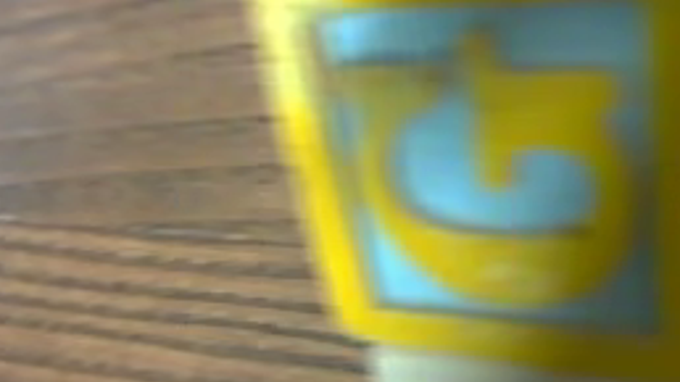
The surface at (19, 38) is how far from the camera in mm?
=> 123 mm
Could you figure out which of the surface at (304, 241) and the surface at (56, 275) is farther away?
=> the surface at (56, 275)
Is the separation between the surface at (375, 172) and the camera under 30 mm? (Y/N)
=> N
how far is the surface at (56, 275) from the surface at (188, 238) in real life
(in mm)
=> 32 mm
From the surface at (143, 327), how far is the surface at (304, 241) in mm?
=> 40 mm
